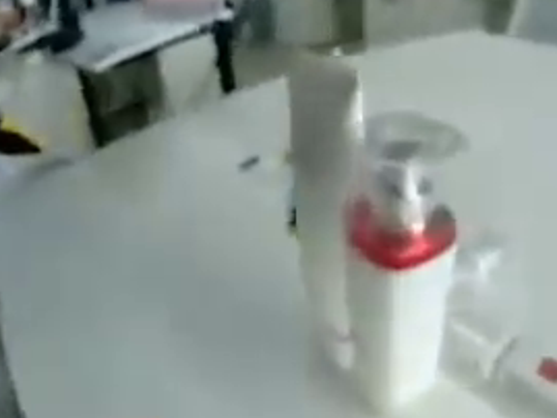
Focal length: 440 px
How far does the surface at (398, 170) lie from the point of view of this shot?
Around 15.4 centimetres.

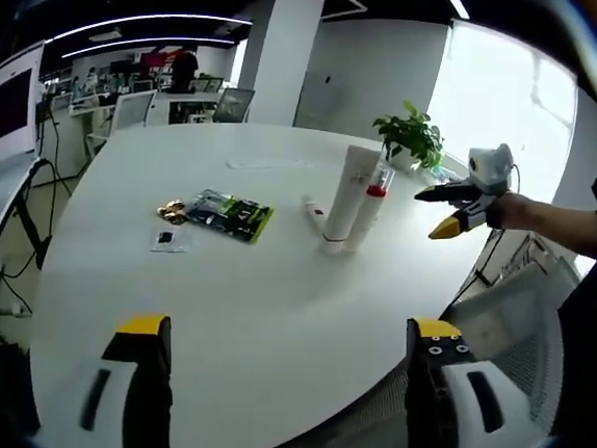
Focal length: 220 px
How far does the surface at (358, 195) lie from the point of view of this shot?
Around 30.9 centimetres.

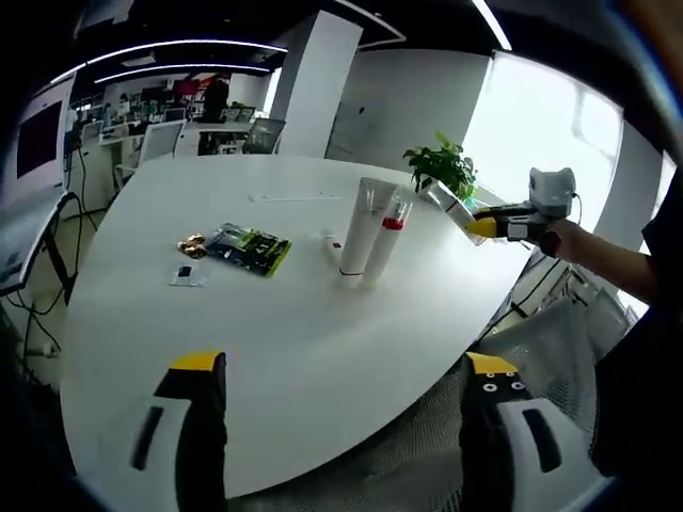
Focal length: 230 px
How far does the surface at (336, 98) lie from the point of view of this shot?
Around 254.5 centimetres.

